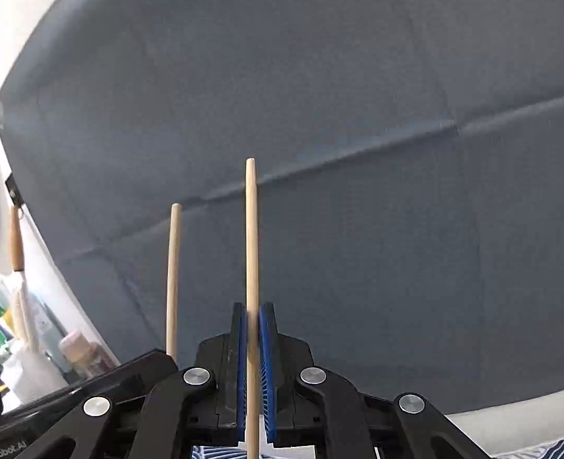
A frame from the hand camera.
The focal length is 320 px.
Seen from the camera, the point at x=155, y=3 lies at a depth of 20.6 centimetres.
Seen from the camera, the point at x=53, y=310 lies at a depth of 55.3 centimetres.
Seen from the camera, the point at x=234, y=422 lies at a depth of 6.5 centimetres.
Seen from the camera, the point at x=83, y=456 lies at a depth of 4.3 centimetres.
